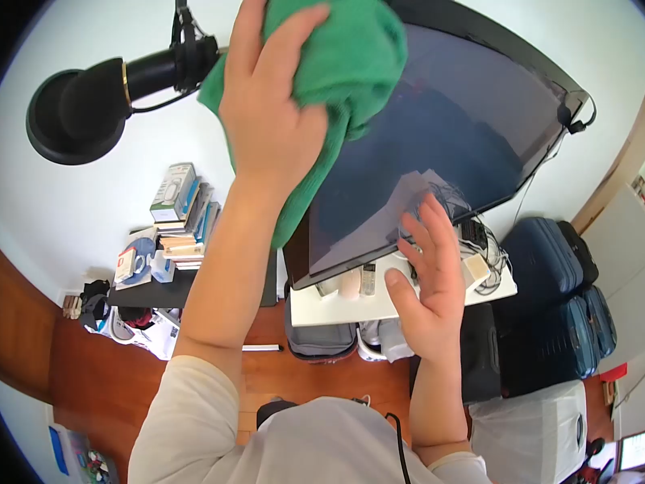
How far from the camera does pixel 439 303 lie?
0.651ft

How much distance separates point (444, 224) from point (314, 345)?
0.912 metres

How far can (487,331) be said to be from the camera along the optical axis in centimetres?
81.0

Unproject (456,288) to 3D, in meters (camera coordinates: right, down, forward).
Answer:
(0.116, 0.040, 0.191)

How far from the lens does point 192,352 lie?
0.245 meters

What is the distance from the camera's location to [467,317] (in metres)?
0.850

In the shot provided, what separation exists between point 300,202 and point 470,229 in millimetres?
867

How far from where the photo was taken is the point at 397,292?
20.7 cm

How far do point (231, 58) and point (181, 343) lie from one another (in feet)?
0.992

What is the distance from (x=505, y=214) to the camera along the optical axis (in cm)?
96.1

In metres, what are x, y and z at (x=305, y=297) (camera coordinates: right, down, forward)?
(-0.053, 0.167, 0.731)

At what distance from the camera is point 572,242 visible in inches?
40.24

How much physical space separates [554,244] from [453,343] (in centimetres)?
128.2

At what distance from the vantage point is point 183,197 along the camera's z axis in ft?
2.311

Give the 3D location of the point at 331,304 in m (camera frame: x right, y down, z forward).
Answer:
(0.025, 0.184, 0.720)

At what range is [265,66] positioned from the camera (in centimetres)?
11.2
